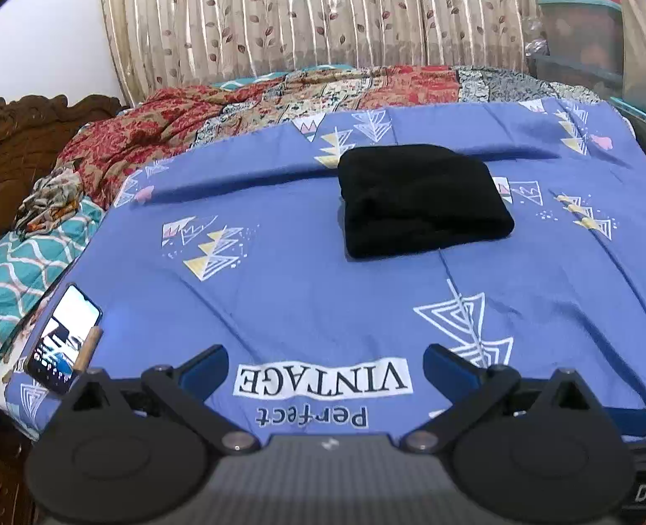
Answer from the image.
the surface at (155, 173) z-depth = 71.2 cm
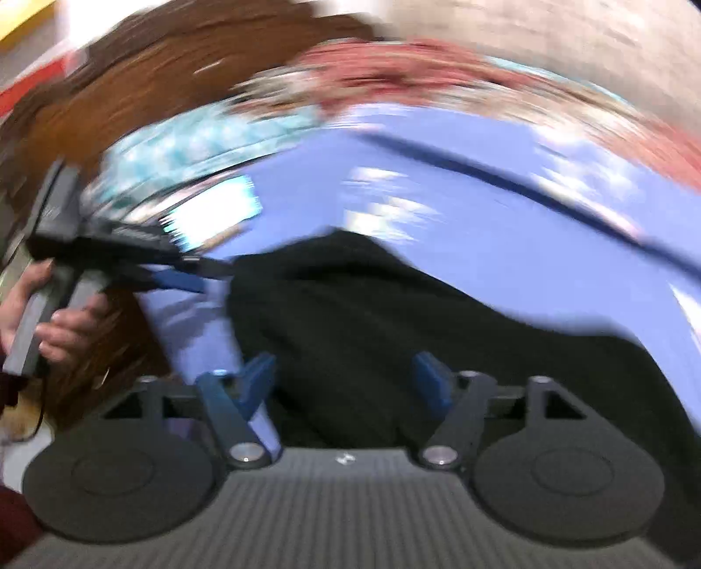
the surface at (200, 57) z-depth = 74.5 cm
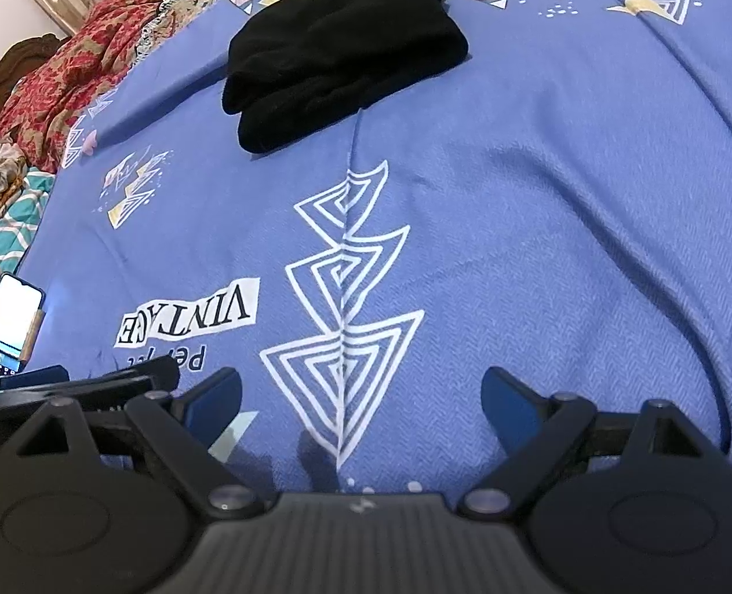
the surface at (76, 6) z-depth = 107.5 cm
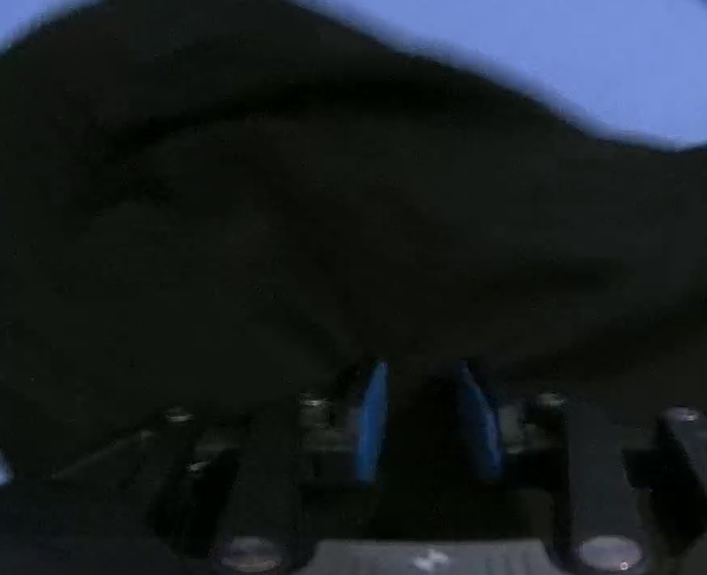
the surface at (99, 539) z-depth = 6.3 cm
